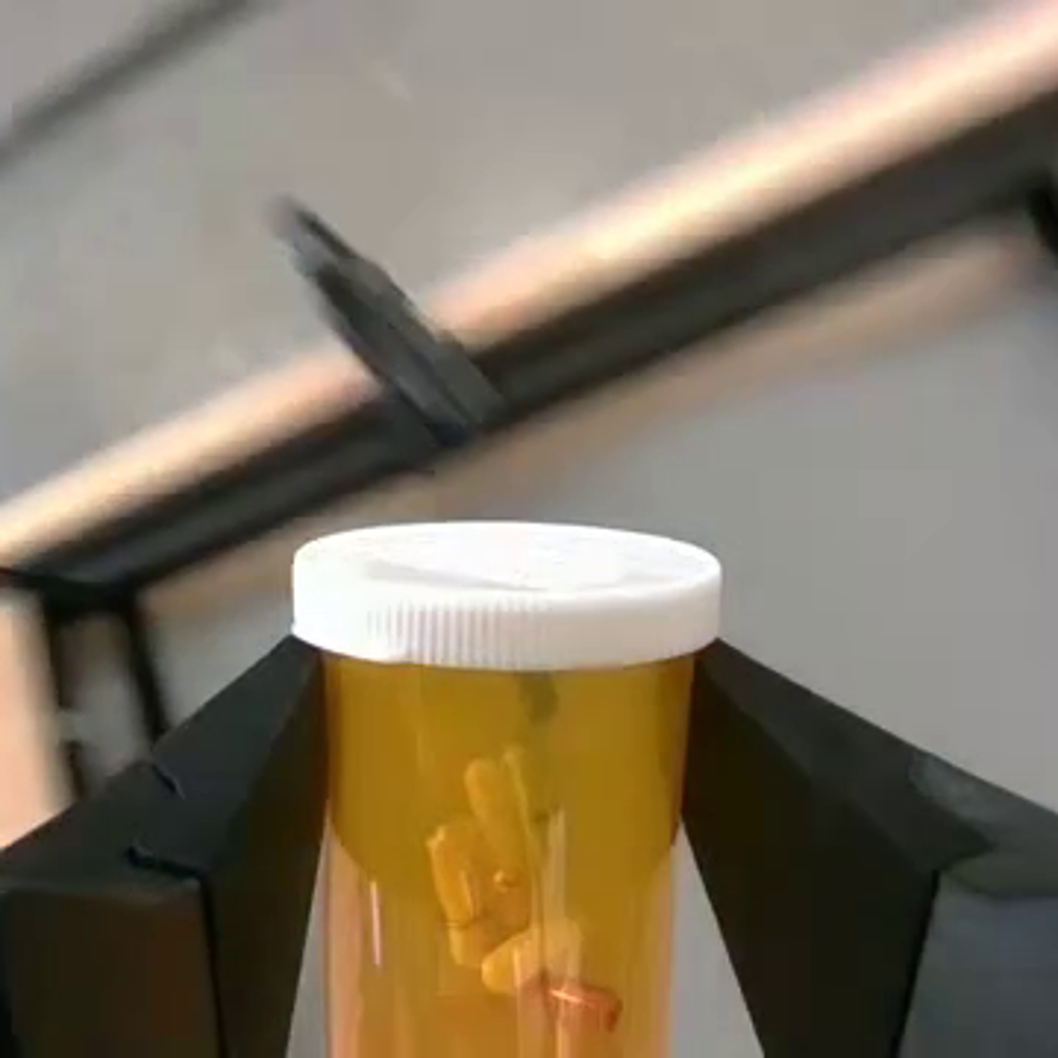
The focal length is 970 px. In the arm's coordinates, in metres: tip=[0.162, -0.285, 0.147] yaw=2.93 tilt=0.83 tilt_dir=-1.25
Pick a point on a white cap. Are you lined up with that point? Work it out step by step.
White cap: at (506, 589)
Going straight down, the gripper lands at: (521, 688)
Error right in the image ≈ 0.008 m
Error up in the image ≈ 0.005 m
Image right, in the arm's axes = (cos(yaw), sin(yaw)) = (cos(2.93), sin(2.93)) = (-0.978, 0.210)
Image up, in the arm's axes = (-sin(yaw), cos(yaw)) = (-0.210, -0.978)
Move = error right × image right + error up × image up = 0.008 × (-0.978, 0.210) + 0.005 × (-0.210, -0.978) = (-0.009, -0.003) m
Goal = tip + move = (0.162, -0.285) + (-0.009, -0.003) = (0.153, -0.288) m
Length of the move = √((-0.009)² + (-0.003)²) = 0.009 m
Lined up (within 0.02 m)? 0.009 < 0.02, so yes
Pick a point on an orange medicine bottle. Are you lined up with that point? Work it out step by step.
Orange medicine bottle: at (506, 839)
Going straight down, the gripper lands at: (521, 688)
Error right in the image ≈ 0.005 m
Error up in the image ≈ -0.017 m
Image right, in the arm's axes = (cos(yaw), sin(yaw)) = (cos(2.93), sin(2.93)) = (-0.978, 0.210)
Image up, in the arm's axes = (-sin(yaw), cos(yaw)) = (-0.210, -0.978)
Move = error right × image right + error up × image up = 0.005 × (-0.978, 0.210) + (-0.017) × (-0.210, -0.978) = (-0.001, 0.018) m
Goal = tip + move = (0.162, -0.285) + (-0.001, 0.018) = (0.161, -0.267) m
Length of the move = √((-0.001)² + 0.018²) = 0.018 m
Lined up (within 0.02 m)? 0.018 < 0.02, so yes
